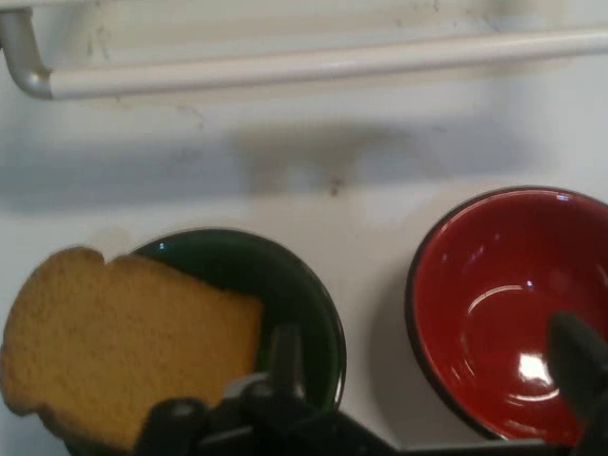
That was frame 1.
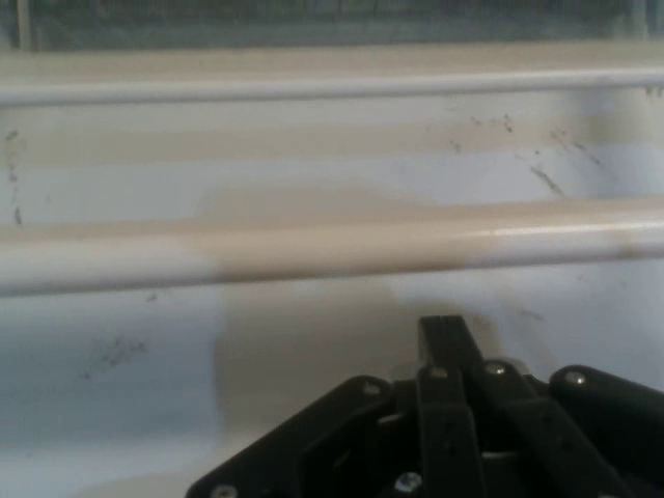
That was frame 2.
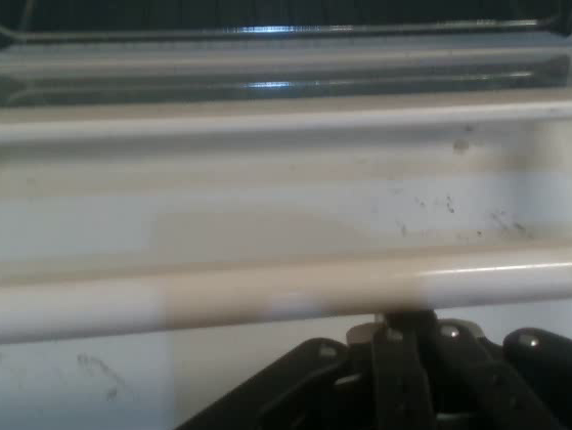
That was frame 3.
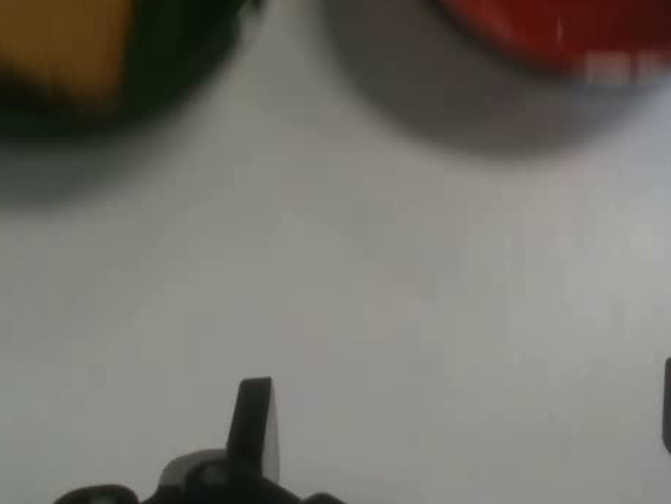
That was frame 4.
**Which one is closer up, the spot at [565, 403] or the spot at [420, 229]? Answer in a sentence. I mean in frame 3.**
Between the spot at [420, 229] and the spot at [565, 403], the nearer to the camera turns out to be the spot at [565, 403].

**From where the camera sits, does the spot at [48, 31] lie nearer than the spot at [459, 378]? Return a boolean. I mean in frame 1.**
false

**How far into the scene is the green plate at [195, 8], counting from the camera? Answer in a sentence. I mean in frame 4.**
Looking through the camera, the green plate at [195, 8] is about 33.2 centimetres away.

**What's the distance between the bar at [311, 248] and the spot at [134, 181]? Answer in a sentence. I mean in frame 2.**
A string stretched from the bar at [311, 248] to the spot at [134, 181] would measure 19.8 centimetres.

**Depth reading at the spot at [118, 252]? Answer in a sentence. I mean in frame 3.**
The distance from the camera to the spot at [118, 252] is 35.2 centimetres.

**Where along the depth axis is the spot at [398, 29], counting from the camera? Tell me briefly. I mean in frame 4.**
The depth of the spot at [398, 29] is 36.1 centimetres.

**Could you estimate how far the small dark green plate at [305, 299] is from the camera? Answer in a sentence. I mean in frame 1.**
The camera sees the small dark green plate at [305, 299] at a depth of 35.1 centimetres.

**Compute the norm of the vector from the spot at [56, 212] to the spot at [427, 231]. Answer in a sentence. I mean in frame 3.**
The spot at [56, 212] and the spot at [427, 231] are 21.9 centimetres apart.

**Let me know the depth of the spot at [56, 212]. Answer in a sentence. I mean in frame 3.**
Along the camera's viewing axis, the spot at [56, 212] is 36.9 centimetres out.

